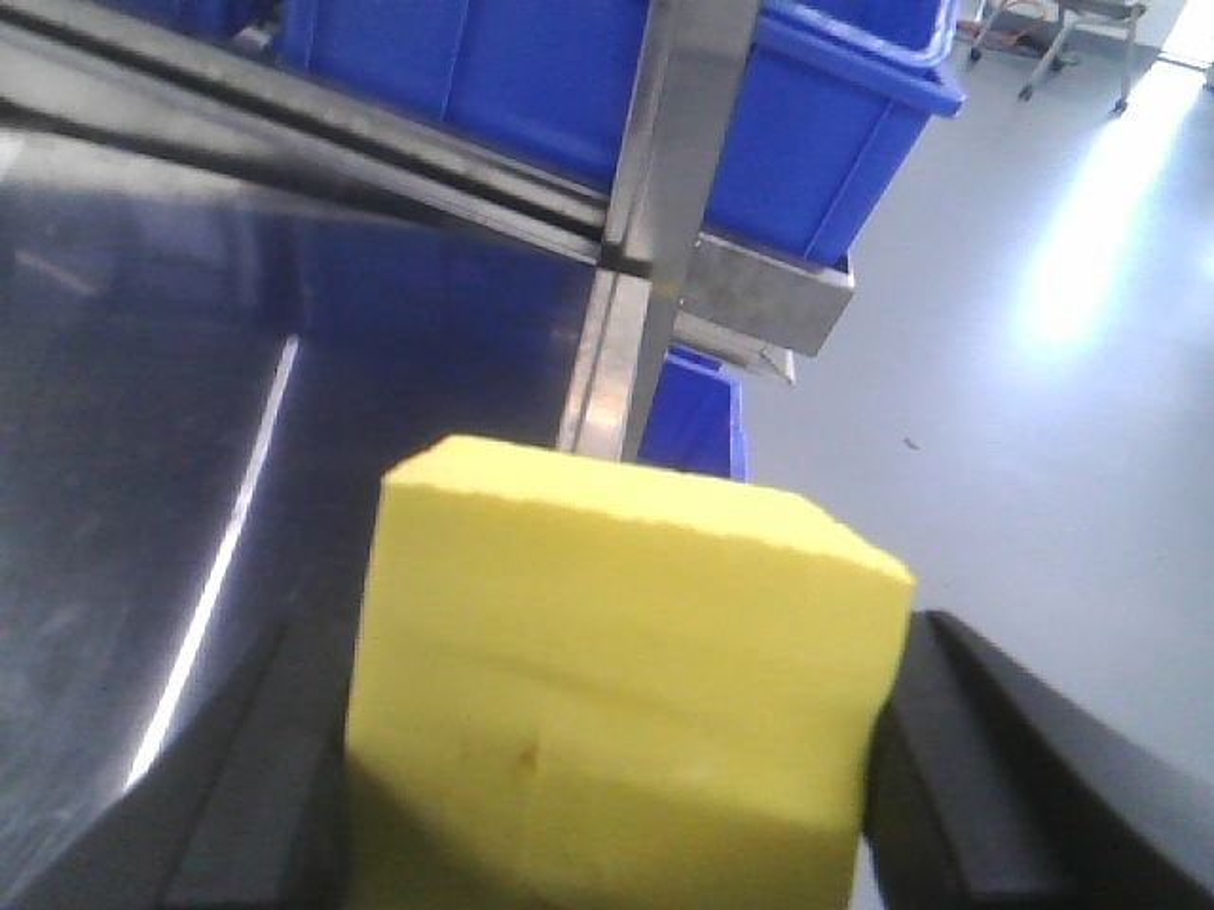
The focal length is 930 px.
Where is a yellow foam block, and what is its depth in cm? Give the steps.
Location: (626, 668)
Endpoints: (357, 662), (866, 744)
Size in pixels = sqrt((866 - 357)^2 + (744 - 662)^2) = 516 px
True size: about 4.9 cm
Depth = focal length * true size / size in pixels = 930 * 4.9 / 516 = 8.8 cm
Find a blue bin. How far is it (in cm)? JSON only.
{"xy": [528, 74], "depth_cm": 65.9}
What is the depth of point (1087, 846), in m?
0.070
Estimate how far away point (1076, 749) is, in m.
0.077
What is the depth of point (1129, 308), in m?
3.154
